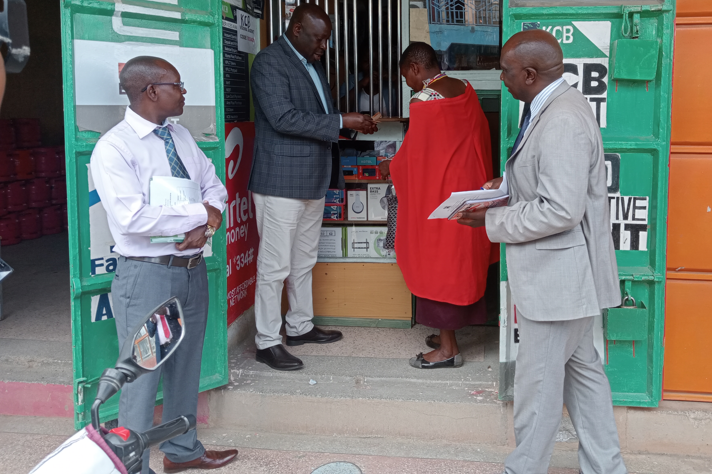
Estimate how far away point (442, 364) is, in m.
3.223
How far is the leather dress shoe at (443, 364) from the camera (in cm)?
325.8
